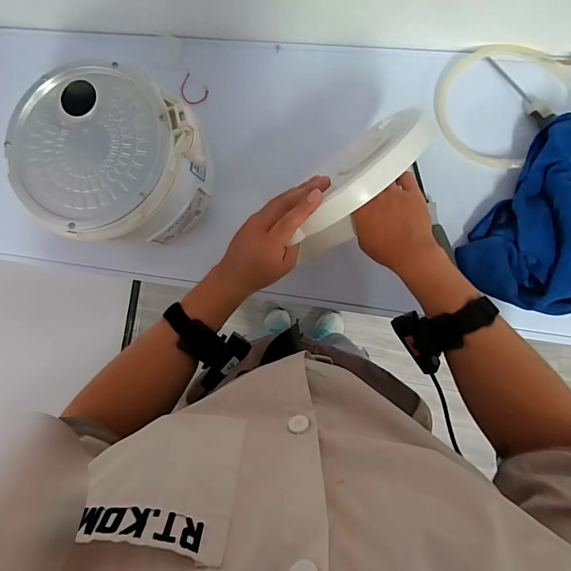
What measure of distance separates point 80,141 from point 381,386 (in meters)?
0.523

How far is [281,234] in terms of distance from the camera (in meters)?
0.378

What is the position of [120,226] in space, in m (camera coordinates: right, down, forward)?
(-0.175, -0.064, 0.377)

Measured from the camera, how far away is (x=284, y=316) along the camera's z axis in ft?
4.795

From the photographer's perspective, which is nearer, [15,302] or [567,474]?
[567,474]

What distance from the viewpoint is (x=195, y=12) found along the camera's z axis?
1.885 feet

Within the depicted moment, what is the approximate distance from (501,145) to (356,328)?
102.2 cm

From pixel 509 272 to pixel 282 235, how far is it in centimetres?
33.4

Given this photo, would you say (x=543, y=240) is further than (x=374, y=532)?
Yes

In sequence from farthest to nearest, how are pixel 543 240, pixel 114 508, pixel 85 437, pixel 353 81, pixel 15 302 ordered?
pixel 15 302
pixel 353 81
pixel 543 240
pixel 85 437
pixel 114 508

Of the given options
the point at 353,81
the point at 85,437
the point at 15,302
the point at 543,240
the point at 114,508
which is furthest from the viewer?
the point at 15,302

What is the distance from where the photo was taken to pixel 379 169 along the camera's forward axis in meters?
0.345

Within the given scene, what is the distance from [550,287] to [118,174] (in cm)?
53.2

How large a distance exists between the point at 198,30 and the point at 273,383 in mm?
615

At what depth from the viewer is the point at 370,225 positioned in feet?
1.488

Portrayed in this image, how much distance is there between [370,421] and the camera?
12.66 inches

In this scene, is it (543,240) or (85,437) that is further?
(543,240)

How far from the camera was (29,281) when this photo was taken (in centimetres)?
90.3

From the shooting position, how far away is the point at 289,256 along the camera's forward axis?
1.405ft

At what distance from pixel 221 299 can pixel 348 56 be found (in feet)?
1.390

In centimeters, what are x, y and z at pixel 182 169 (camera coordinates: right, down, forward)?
(-11.8, -13.3, 40.0)

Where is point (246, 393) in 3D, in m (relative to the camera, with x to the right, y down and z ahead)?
(-0.034, 0.088, 0.327)

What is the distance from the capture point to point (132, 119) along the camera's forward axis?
1.217 ft
